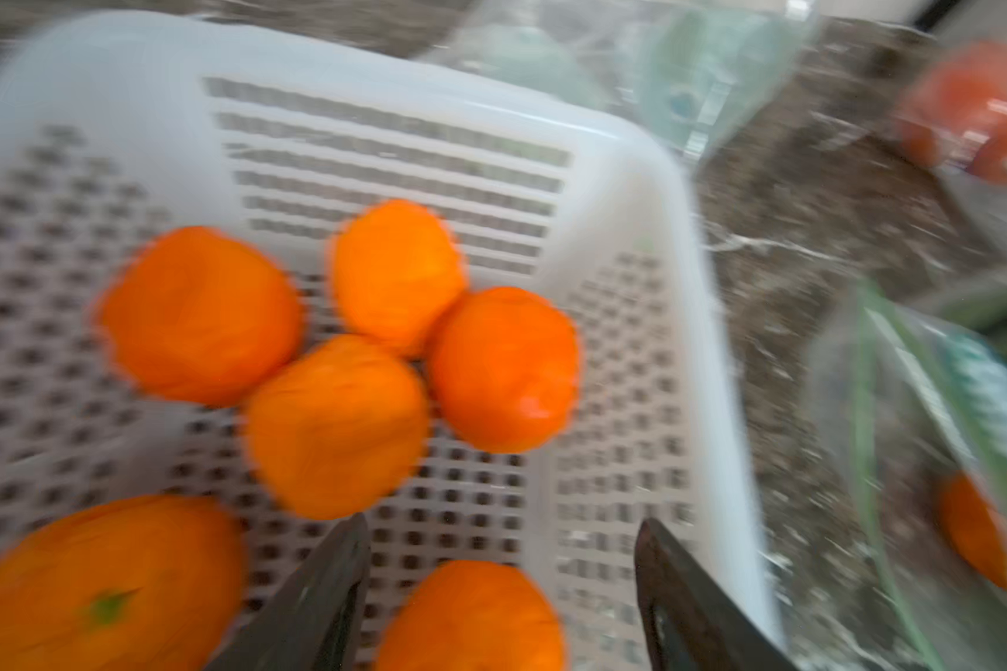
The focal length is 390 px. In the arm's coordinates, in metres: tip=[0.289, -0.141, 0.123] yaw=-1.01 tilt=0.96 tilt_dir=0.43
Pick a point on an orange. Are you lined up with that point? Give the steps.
Orange: at (199, 316)
Going straight down, the gripper lands at: (455, 537)
Gap right in the picture ≈ -0.106 m
Gap up in the picture ≈ 0.069 m
Picture right, in the arm's axes = (cos(yaw), sin(yaw)) = (cos(-1.01), sin(-1.01)) = (0.532, -0.847)
Picture up, in the arm's axes = (-sin(yaw), cos(yaw)) = (0.847, 0.532)
Move = gap right × picture right + gap up × picture up = -0.106 × (0.532, -0.847) + 0.069 × (0.847, 0.532) = (0.002, 0.126) m
New position = tip + move = (0.289, -0.141) + (0.002, 0.126) = (0.291, -0.015) m
Distance to move = √(0.002² + 0.126²) = 0.126 m
Lined up (within 0.02 m)? 0.126 ≥ 0.02, so no
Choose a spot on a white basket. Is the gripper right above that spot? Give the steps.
White basket: at (145, 124)
Going straight down, the gripper lands at: (455, 537)
Gap right in the picture ≈ -0.148 m
Gap up in the picture ≈ 0.147 m
Picture right, in the arm's axes = (cos(yaw), sin(yaw)) = (cos(-1.01), sin(-1.01)) = (0.532, -0.847)
Picture up, in the arm's axes = (-sin(yaw), cos(yaw)) = (0.847, 0.532)
Move = gap right × picture right + gap up × picture up = -0.148 × (0.532, -0.847) + 0.147 × (0.847, 0.532) = (0.046, 0.204) m
New position = tip + move = (0.289, -0.141) + (0.046, 0.204) = (0.335, 0.063) m
Distance to move = √(0.046² + 0.204²) = 0.209 m
Lined up (within 0.02 m)? 0.209 ≥ 0.02, so no
